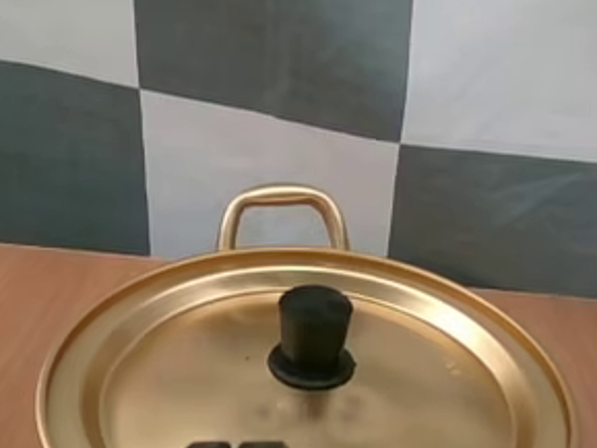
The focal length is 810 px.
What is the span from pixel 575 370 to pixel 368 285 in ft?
0.487

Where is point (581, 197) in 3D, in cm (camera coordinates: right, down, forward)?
(15.9, -1.5, 44.6)

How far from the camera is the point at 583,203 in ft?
1.466

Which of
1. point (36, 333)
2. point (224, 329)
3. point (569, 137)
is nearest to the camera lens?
point (224, 329)

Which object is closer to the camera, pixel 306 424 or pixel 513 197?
pixel 306 424

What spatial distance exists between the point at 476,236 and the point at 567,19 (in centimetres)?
12.5

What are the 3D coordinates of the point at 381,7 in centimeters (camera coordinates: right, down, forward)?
(4.4, -11.4, 42.9)

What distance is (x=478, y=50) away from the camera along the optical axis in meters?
0.431

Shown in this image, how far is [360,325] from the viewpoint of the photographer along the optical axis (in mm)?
287

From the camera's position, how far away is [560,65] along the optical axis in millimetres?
431

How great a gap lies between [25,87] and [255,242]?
168 mm

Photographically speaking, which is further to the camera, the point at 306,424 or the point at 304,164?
the point at 304,164

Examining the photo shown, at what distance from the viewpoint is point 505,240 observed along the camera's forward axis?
0.453 meters

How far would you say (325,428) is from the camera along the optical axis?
238 mm

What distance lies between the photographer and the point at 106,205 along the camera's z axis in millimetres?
520

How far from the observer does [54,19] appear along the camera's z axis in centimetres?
47.3

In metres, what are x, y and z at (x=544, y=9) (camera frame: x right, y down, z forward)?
(0.129, -0.113, 0.424)

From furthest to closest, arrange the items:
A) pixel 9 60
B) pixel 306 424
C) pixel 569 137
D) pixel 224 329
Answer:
pixel 9 60 → pixel 569 137 → pixel 224 329 → pixel 306 424

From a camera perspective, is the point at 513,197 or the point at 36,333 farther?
the point at 513,197

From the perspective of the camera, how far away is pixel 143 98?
0.478 metres

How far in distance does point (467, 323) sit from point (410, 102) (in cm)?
18.6

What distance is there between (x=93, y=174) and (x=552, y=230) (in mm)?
281

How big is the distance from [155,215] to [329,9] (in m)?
0.172
